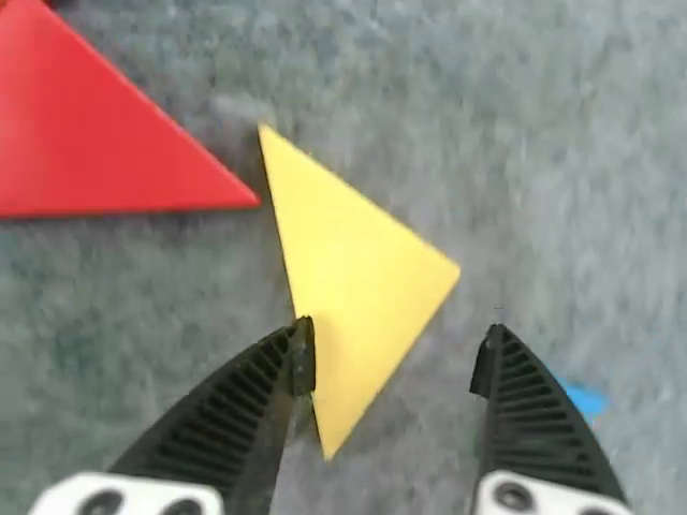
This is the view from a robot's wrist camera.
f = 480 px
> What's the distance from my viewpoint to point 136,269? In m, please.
about 0.138 m
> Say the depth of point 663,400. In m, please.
about 0.195 m
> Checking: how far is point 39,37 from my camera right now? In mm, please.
about 118 mm
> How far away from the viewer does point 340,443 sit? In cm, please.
about 15.8 cm
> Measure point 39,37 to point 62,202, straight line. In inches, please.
about 1.6 in
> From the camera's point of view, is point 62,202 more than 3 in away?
yep
